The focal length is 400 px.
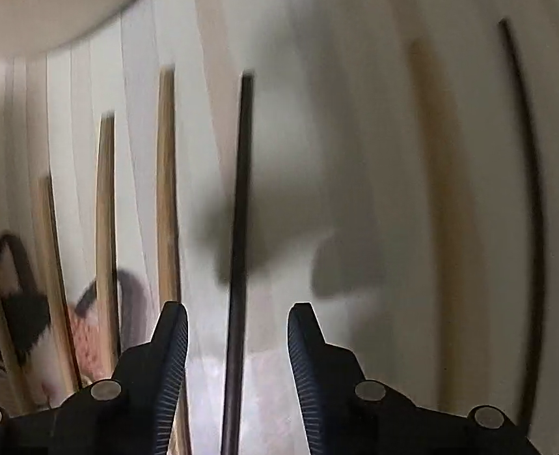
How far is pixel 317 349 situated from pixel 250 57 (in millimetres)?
120

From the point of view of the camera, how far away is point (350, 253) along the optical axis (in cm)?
16.0

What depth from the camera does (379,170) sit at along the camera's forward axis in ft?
0.524

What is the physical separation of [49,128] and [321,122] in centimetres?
12.0

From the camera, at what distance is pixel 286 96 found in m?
0.161

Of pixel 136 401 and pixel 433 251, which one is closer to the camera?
pixel 136 401

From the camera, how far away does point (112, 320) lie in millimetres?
158

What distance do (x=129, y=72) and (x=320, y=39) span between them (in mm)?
84

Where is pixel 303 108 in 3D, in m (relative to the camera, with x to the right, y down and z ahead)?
(0.010, -0.048, 0.161)

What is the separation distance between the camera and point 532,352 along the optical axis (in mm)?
154

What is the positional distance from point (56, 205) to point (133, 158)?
0.136ft

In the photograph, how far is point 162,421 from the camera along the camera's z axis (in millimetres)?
75

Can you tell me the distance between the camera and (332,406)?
7.8cm

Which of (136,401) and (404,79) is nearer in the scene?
(136,401)

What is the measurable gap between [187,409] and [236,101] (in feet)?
0.431

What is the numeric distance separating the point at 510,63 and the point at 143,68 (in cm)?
16.6

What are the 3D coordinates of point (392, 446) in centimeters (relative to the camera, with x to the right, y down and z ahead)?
(2.1, 4.0, 6.5)

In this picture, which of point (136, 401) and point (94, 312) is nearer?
point (136, 401)

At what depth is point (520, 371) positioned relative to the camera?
15.3cm

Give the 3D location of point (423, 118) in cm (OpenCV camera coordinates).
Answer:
(6.1, -4.4, 15.8)

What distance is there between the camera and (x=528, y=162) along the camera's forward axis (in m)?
0.155
